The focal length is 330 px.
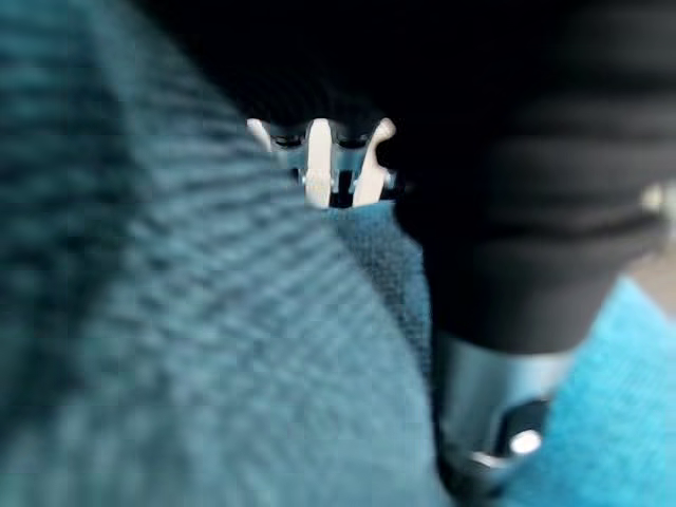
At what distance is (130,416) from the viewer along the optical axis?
39mm

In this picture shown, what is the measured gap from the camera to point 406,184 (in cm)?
6.9

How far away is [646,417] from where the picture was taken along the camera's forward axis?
0.076 m

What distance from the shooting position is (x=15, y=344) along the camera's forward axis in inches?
1.47

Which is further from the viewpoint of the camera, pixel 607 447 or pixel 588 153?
pixel 607 447

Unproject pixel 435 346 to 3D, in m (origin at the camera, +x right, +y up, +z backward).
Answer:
(0.021, -0.017, -0.076)

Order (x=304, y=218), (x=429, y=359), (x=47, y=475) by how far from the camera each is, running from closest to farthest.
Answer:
(x=47, y=475)
(x=304, y=218)
(x=429, y=359)

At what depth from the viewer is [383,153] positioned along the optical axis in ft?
0.235

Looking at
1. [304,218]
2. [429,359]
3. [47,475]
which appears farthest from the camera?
[429,359]

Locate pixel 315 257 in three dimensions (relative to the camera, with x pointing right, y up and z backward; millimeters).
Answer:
(-5, 3, -59)

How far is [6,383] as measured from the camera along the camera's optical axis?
0.036m

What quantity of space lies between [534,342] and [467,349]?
1.2cm

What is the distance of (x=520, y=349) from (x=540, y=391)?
0.014 metres

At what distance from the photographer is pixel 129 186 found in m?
0.045

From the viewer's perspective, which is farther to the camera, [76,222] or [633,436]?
[633,436]

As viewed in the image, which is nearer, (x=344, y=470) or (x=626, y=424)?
(x=344, y=470)

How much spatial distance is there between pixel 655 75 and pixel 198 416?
0.074 metres

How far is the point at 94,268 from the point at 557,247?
0.067 meters

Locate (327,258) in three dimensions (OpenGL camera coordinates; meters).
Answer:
(-0.003, 0.003, -0.061)

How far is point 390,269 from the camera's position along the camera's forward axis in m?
0.099

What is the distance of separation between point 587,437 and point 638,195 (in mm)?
56

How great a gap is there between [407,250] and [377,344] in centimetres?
4.7

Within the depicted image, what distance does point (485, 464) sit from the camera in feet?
0.261
